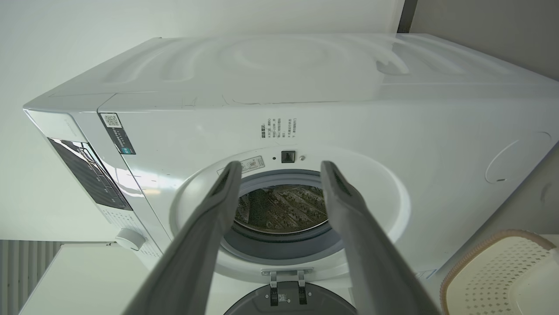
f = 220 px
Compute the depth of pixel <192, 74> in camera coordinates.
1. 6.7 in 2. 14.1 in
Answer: 2. 14.1 in
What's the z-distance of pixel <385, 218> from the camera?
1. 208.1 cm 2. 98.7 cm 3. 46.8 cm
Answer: 3. 46.8 cm
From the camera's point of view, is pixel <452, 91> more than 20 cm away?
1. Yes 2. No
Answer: 1. Yes
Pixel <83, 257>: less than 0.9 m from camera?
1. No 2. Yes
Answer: 1. No
